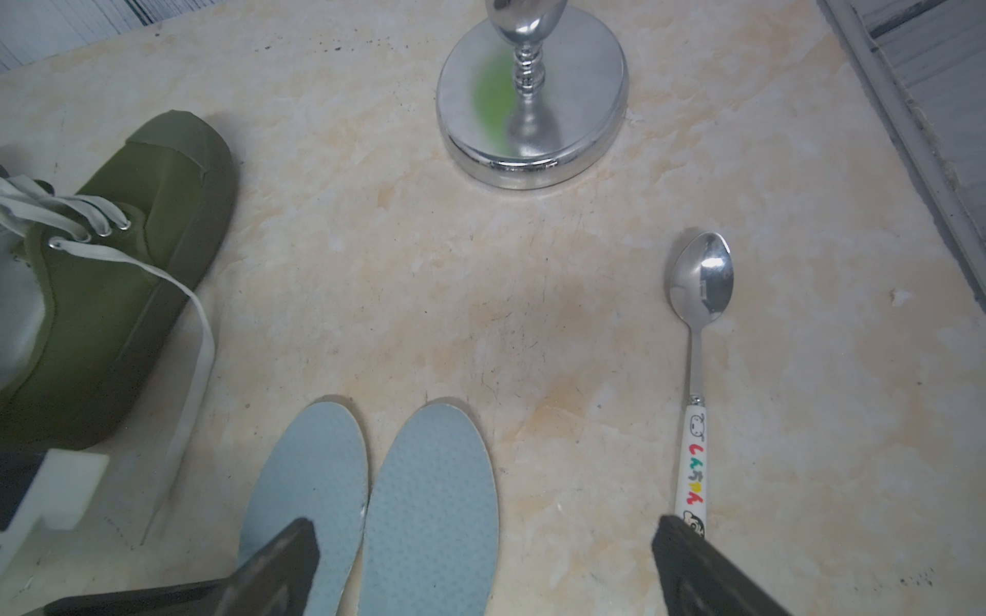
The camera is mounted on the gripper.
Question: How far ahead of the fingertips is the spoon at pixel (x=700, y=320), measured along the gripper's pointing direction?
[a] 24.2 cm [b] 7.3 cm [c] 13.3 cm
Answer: [c]

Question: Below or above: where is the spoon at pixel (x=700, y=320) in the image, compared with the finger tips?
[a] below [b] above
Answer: [b]

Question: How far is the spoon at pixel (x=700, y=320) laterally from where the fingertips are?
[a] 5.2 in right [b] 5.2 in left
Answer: [a]

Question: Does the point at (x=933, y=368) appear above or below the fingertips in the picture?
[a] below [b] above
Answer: [b]

